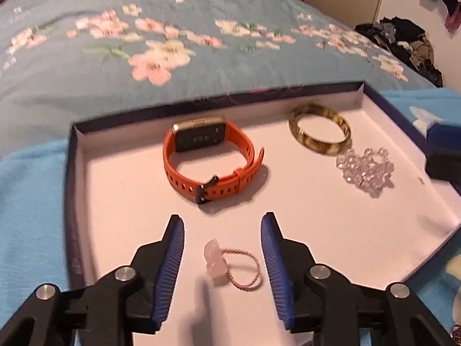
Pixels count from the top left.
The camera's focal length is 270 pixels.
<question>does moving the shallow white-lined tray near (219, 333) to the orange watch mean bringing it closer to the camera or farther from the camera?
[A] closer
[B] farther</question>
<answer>B</answer>
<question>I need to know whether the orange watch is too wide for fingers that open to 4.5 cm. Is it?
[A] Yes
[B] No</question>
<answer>A</answer>
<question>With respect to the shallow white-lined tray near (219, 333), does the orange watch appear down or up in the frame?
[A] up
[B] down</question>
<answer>A</answer>
